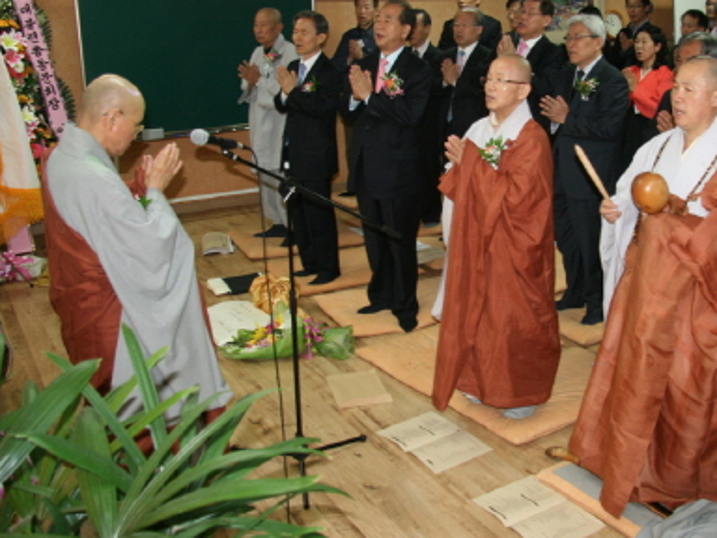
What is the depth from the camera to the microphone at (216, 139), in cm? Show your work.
Opposite edges: (190, 140), (250, 148)
Actual span across the view ≈ 19.3 cm
Span in the image = √((250 - 190)² + (148 - 140)²) = 61 px
Focal length ≈ 840 px
Depth = focal length · actual span / span in the image = 840 · 19.3 / 61 = 265.8 cm
